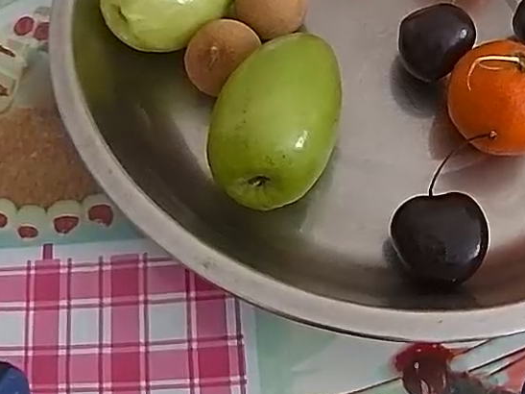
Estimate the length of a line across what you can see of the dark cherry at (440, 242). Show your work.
Actual size ≈ 2.8 cm
Edge pixels: (390, 242), (489, 242)
Apparent size = 489 - 390 = 99 px
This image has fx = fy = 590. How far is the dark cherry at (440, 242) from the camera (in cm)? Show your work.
Depth = focal length · actual size / apparent size = 590 · 2.8 / 99 = 16.7 cm
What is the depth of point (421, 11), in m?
0.190
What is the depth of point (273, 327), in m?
0.169
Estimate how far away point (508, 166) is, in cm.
18.7
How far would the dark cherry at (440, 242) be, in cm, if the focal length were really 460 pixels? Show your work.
Depth = focal length · actual size / apparent size = 460 · 2.8 / 99 = 13.0 cm
